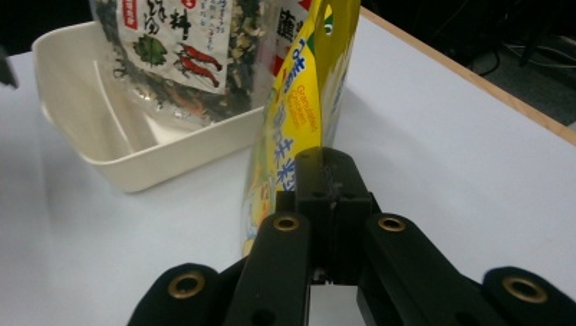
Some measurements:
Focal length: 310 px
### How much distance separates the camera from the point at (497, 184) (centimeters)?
~27.9 cm

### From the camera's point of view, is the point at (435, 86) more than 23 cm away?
yes

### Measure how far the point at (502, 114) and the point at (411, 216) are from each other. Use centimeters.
~18.5 cm

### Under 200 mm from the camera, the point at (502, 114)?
no

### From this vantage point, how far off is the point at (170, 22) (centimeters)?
~24.1 cm

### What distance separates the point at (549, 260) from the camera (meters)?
~0.233 m

